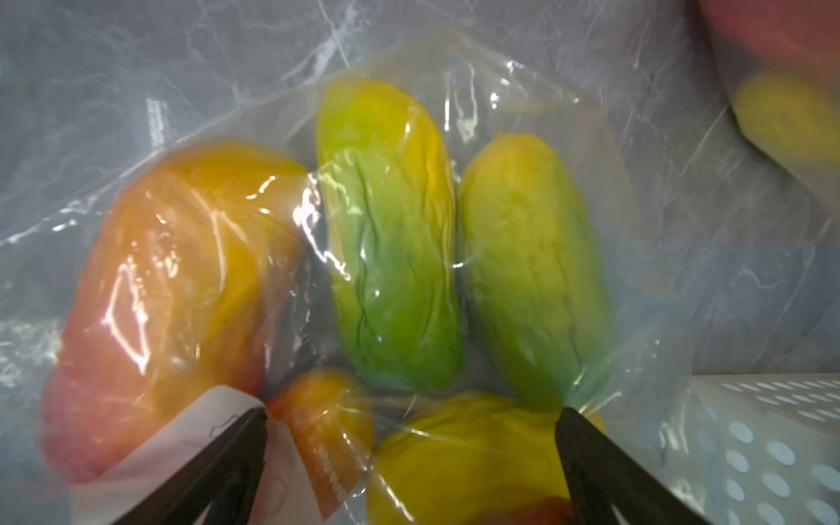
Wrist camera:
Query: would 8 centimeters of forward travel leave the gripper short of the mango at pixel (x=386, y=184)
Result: no
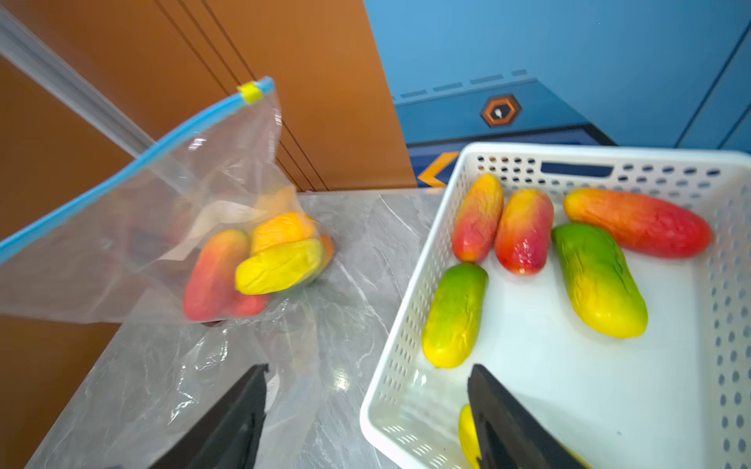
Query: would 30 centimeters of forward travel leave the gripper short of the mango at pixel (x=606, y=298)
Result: no
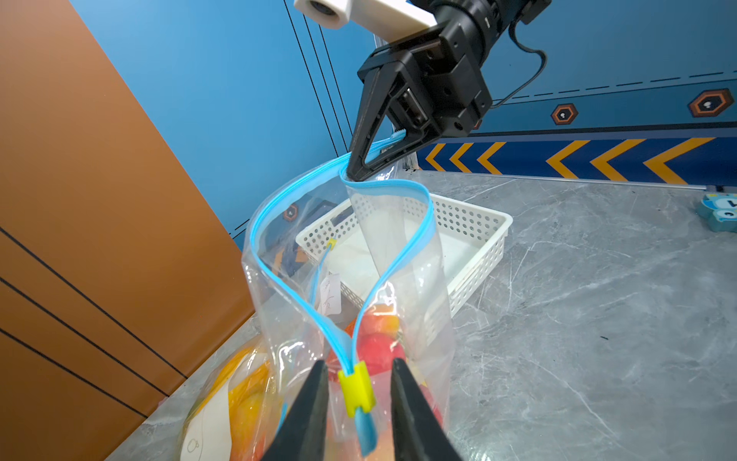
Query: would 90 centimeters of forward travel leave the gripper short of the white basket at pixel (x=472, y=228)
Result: no
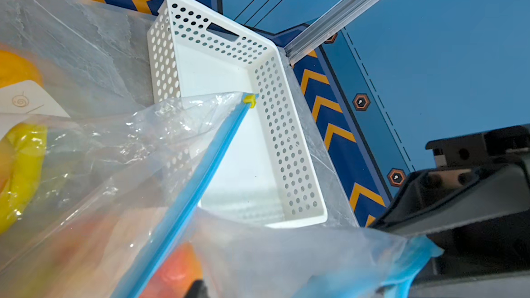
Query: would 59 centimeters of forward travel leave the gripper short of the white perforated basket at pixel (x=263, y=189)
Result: no
